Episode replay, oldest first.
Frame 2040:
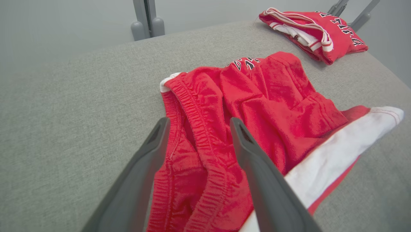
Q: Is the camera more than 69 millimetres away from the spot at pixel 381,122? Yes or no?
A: yes
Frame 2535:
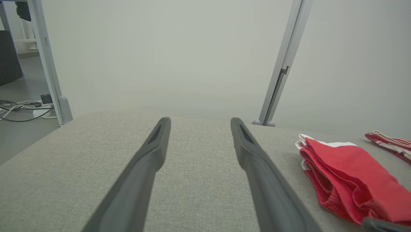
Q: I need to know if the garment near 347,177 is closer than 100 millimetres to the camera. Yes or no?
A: no
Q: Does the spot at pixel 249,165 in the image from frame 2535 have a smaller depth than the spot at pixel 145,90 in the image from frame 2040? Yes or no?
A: yes
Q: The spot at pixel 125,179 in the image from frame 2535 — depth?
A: 64 millimetres
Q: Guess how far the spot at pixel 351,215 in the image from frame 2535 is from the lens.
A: 182 millimetres
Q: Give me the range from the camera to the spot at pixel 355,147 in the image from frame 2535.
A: 290 millimetres
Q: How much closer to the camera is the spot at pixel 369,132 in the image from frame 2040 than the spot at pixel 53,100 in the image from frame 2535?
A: 638 millimetres
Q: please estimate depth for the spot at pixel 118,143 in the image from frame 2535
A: 314 millimetres
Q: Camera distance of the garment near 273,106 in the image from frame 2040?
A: 173 millimetres
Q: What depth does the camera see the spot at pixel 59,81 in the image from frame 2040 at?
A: 215 millimetres
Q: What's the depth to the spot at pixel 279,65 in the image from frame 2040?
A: 184 millimetres
